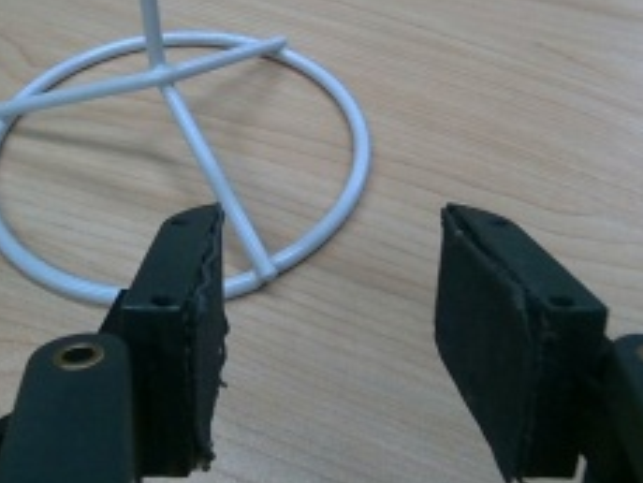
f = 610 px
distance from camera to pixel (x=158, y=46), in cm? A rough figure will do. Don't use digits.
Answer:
nineteen centimetres
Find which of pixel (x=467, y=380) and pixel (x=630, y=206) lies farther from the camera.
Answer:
pixel (x=630, y=206)
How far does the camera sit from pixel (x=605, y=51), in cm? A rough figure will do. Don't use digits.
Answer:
twenty-six centimetres
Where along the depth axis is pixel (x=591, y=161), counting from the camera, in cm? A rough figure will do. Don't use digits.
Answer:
twenty-two centimetres
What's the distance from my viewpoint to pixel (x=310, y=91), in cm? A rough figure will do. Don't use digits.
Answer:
twenty-four centimetres
